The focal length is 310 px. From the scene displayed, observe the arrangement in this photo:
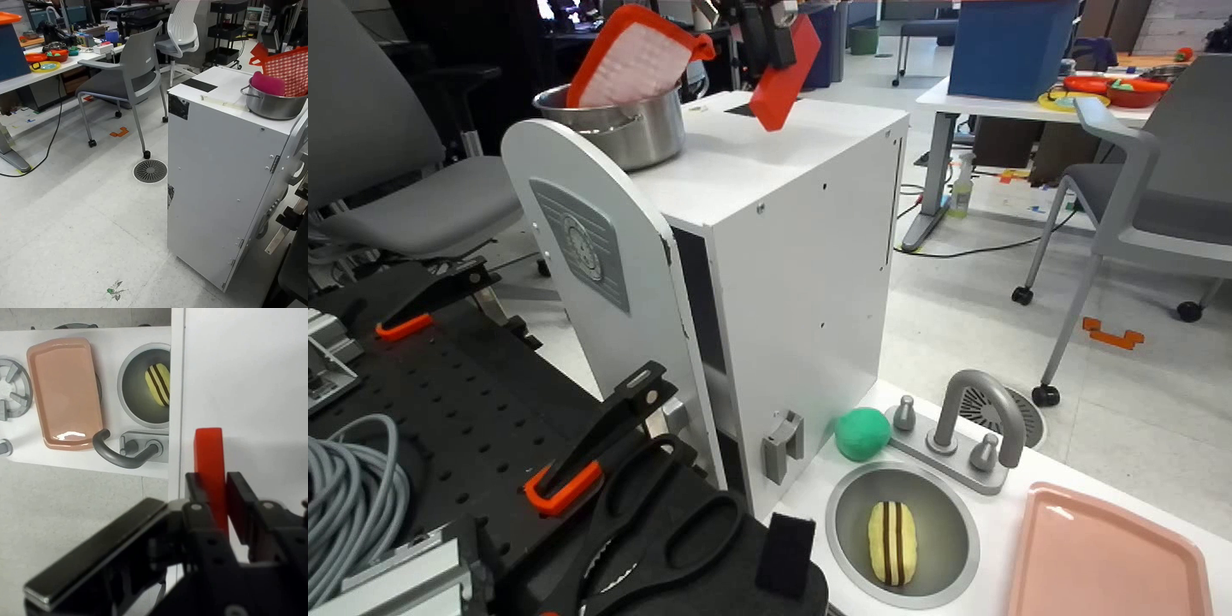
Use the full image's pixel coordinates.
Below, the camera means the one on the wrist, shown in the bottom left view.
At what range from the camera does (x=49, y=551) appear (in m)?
1.46

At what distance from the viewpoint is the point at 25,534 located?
1.49 m

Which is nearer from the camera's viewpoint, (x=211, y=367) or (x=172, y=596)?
(x=172, y=596)

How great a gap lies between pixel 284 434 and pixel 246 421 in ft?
0.09

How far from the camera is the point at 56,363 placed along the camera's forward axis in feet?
2.16

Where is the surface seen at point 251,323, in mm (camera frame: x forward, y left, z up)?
(210, -66, 93)

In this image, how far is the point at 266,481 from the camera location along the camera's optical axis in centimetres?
23.0

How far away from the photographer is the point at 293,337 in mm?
203

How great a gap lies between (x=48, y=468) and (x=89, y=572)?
132.7 centimetres

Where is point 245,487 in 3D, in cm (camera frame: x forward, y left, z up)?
(15.0, -4.4, -1.2)

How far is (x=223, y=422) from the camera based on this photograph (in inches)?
9.06

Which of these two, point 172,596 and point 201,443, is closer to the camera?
point 172,596

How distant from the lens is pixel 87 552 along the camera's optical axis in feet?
0.32

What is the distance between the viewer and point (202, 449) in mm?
171

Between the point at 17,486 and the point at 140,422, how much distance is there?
0.99m

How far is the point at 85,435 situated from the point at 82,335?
206mm

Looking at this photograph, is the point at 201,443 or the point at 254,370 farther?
the point at 254,370
